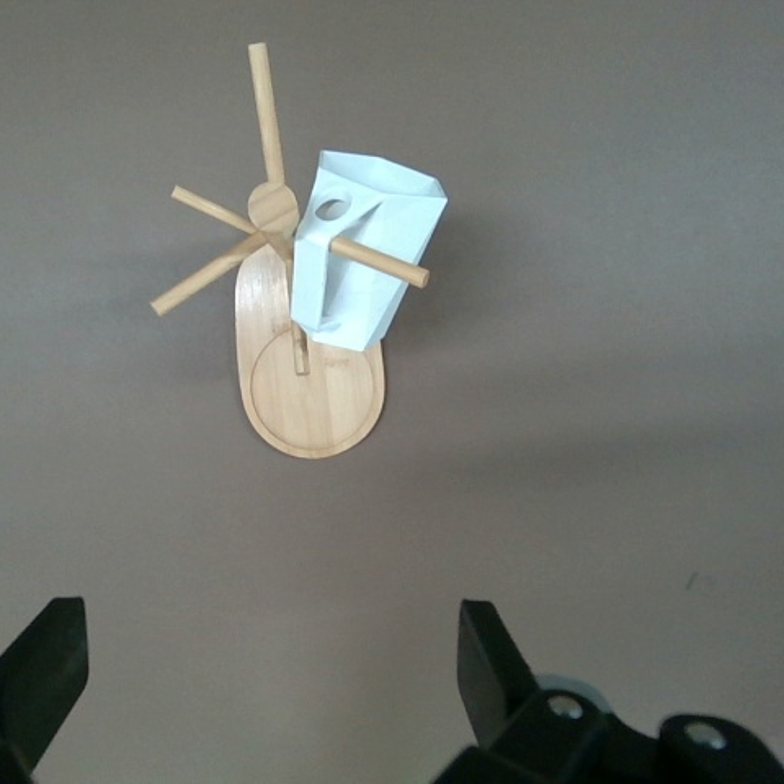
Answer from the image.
Input: How far is the cup located at (356, 270) displaced sideways from the gripper fingers? Roughly is fine.
Output: right 36 millimeters
Input: How far is the cup located at (356, 270) from the tool's pointing line, up or down, in the wrist camera image? Roughly is fine.
Output: up 118 millimeters
Input: Compute the distance along the gripper's forward axis from the finger tips to the cup located at (356, 270). Roughly is fine.
Output: 213 millimeters
